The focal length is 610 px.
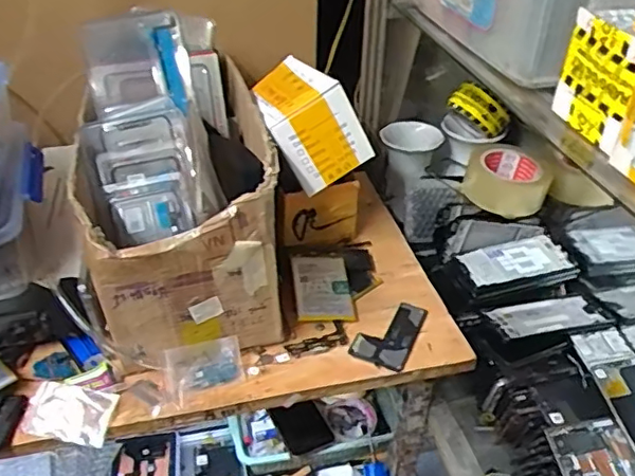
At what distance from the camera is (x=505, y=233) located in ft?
2.819

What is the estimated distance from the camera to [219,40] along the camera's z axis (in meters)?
1.169

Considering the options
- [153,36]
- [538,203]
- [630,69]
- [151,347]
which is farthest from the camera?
[538,203]

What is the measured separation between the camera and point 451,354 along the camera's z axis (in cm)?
64.9

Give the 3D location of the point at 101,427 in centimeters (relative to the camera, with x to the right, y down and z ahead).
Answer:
(-19.7, 17.3, 55.8)

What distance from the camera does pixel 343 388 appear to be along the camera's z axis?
62.2 centimetres

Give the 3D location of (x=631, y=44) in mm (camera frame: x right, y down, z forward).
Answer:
(235, -145, 459)

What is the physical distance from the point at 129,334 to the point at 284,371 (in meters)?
0.157

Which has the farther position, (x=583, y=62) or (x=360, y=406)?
(x=360, y=406)

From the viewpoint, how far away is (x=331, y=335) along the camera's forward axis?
662 mm

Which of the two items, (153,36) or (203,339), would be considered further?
(153,36)

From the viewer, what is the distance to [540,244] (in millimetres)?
866

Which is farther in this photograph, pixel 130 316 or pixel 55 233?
pixel 55 233

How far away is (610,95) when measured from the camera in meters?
0.494

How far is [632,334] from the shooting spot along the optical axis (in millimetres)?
775

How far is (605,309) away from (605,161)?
1.195 ft

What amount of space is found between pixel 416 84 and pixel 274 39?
0.998ft

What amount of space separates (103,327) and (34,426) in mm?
103

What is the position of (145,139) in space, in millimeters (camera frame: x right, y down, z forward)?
(-175, -101, 625)

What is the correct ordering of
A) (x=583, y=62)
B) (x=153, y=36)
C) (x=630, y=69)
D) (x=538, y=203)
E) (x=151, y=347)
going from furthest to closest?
1. (x=538, y=203)
2. (x=153, y=36)
3. (x=151, y=347)
4. (x=583, y=62)
5. (x=630, y=69)

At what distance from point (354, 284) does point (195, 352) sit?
0.210 meters

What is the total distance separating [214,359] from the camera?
0.606 m

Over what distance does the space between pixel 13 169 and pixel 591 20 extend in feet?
1.750
